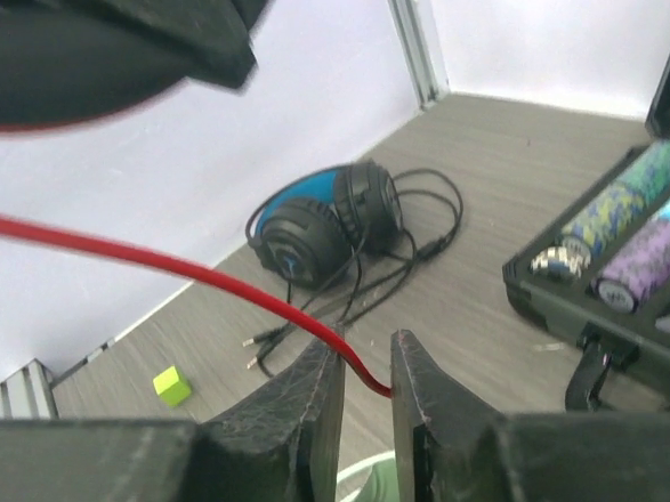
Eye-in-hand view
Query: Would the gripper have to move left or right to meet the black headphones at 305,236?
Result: left
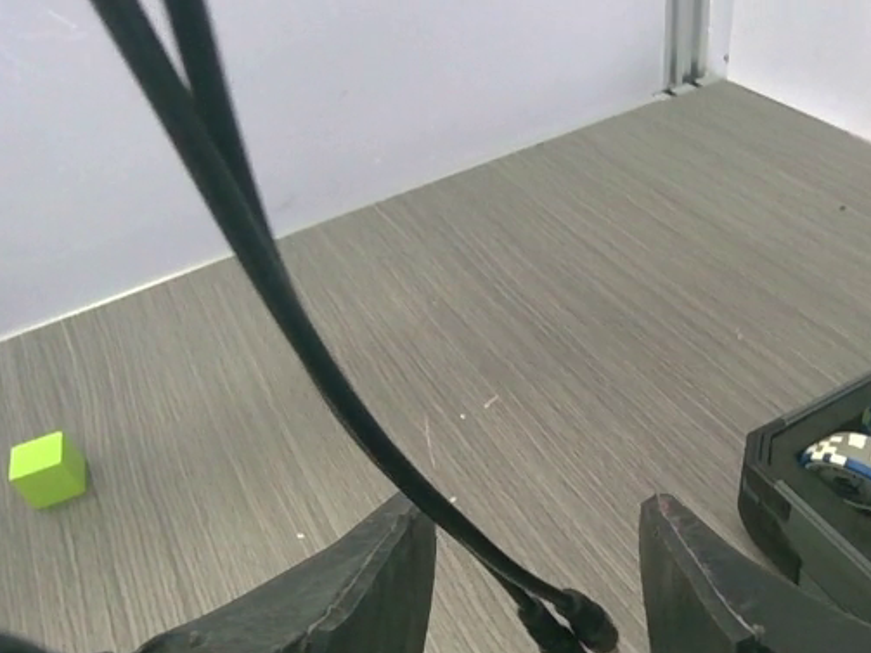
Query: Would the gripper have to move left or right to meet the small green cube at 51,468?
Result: left
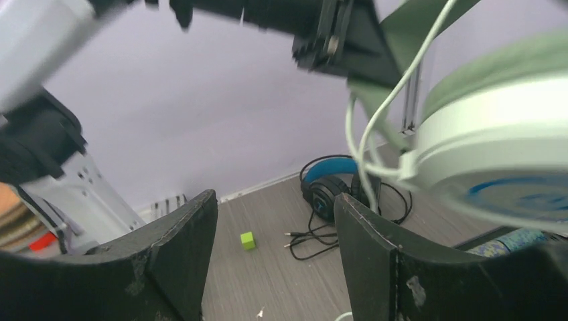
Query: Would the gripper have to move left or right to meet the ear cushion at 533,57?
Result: right
